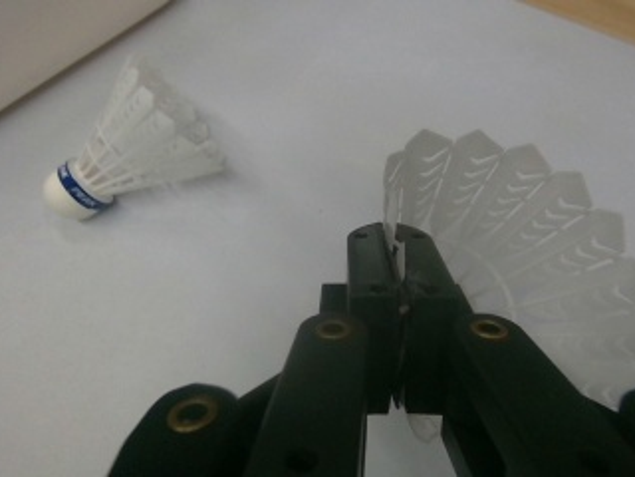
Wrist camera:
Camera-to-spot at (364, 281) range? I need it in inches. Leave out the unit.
3.4
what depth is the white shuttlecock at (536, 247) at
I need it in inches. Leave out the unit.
6.2
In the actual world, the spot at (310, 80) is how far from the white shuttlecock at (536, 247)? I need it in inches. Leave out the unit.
6.3
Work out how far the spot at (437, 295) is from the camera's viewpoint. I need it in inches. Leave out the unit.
3.1
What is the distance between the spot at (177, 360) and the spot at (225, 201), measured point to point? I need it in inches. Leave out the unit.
3.1
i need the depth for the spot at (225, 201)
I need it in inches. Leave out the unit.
8.6
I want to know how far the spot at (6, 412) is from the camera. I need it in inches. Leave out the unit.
7.1
